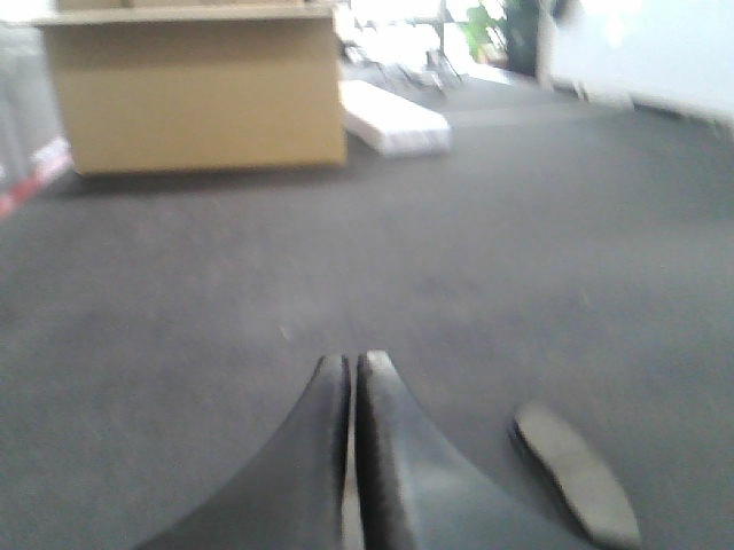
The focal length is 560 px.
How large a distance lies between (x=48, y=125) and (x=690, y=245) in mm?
1160

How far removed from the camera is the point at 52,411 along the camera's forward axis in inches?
15.84

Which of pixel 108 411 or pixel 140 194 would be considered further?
pixel 140 194

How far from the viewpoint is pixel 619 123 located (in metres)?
1.24

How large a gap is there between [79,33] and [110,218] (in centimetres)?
30.4

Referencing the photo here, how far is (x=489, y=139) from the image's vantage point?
1.16 metres

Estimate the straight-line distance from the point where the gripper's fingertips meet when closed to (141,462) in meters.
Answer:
0.29

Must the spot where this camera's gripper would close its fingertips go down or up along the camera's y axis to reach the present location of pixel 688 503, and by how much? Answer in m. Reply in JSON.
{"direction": "down", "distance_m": 0.110}

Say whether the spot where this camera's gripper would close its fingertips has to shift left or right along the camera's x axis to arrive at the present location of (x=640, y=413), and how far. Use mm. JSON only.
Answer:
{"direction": "right", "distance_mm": 194}

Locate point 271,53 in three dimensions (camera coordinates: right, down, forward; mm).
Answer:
(-123, -313, 904)

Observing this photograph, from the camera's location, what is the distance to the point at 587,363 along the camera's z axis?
431 mm

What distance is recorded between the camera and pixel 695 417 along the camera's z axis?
373 mm

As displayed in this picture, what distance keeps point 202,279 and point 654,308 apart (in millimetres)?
432

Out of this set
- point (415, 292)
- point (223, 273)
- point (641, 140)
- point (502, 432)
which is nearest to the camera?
point (502, 432)

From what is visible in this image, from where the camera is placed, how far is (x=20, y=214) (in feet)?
2.62

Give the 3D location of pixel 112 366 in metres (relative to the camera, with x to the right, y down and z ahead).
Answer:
(-0.186, 0.092, 0.451)

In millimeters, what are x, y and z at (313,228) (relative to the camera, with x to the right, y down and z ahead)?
(-45, -27, 714)

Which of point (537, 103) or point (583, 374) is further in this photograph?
point (537, 103)

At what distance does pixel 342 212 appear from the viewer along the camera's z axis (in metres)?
0.77

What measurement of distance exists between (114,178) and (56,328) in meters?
0.51

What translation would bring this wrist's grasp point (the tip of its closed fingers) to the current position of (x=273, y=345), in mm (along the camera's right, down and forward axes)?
(-63, 49, 347)

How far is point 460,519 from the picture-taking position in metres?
0.06

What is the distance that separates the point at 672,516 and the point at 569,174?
2.216ft

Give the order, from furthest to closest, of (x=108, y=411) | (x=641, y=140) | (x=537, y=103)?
(x=537, y=103) > (x=641, y=140) > (x=108, y=411)

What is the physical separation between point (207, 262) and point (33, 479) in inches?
12.24

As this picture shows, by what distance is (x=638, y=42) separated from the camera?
1403 millimetres
